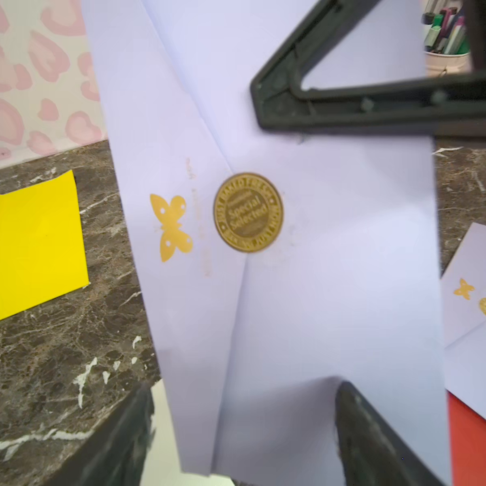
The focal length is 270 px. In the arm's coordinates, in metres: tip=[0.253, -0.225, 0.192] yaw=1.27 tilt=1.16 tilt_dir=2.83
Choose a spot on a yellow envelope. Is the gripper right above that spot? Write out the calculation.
Yellow envelope: at (11, 247)
Going straight down, the gripper lands at: (241, 399)
Error right in the picture ≈ -0.305 m
Error up in the picture ≈ 0.206 m
Picture right, in the arm's axes = (cos(yaw), sin(yaw)) = (cos(1.27), sin(1.27)) = (0.296, 0.955)
Picture up, in the arm's axes = (-sin(yaw), cos(yaw)) = (-0.955, 0.296)
Move = error right · picture right + error up · picture up = -0.305 · (0.296, 0.955) + 0.206 · (-0.955, 0.296) = (-0.287, -0.230) m
Target = tip + move = (0.253, -0.225) + (-0.287, -0.230) = (-0.034, -0.455) m
Length of the move = √((-0.287)² + (-0.230)²) = 0.368 m
Lined up (within 0.02 m)? 0.368 ≥ 0.02, so no
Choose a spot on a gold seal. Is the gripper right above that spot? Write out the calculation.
Gold seal: at (248, 203)
Going straight down, the gripper lands at: (241, 399)
Error right in the picture ≈ 0.002 m
Error up in the picture ≈ 0.046 m
Picture right, in the arm's axes = (cos(yaw), sin(yaw)) = (cos(1.27), sin(1.27)) = (0.296, 0.955)
Picture up, in the arm's axes = (-sin(yaw), cos(yaw)) = (-0.955, 0.296)
Move = error right · picture right + error up · picture up = 0.002 · (0.296, 0.955) + 0.046 · (-0.955, 0.296) = (-0.043, 0.016) m
Target = tip + move = (0.253, -0.225) + (-0.043, 0.016) = (0.210, -0.209) m
Length of the move = √((-0.043)² + 0.016²) = 0.046 m
Lined up (within 0.02 m)? 0.046 ≥ 0.02, so no
